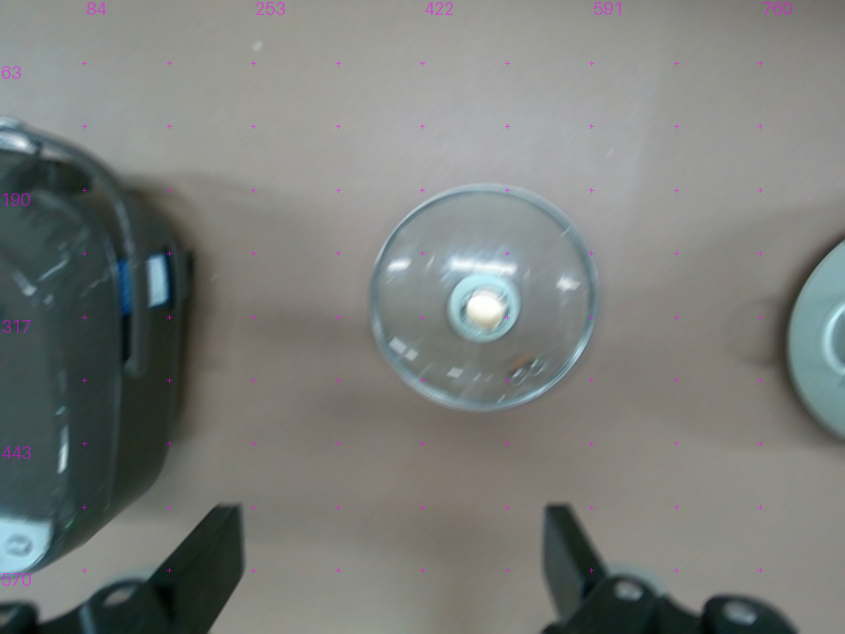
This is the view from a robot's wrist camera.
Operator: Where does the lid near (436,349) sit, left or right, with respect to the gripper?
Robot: right
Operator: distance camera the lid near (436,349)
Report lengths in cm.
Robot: 56.5
